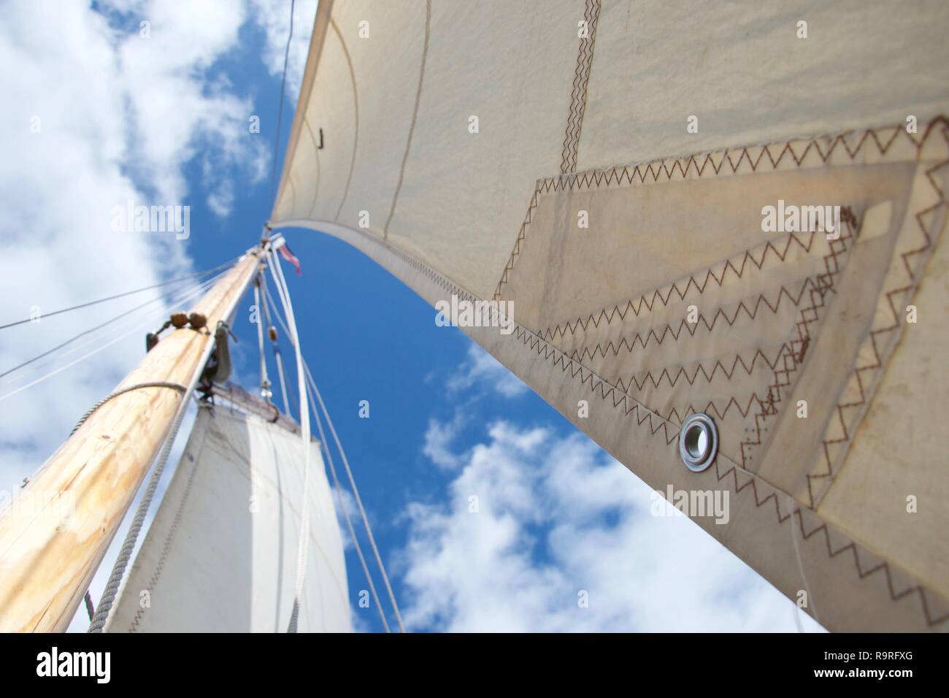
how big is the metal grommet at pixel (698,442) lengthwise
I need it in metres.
0.040 m
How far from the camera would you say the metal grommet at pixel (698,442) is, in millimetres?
466 mm
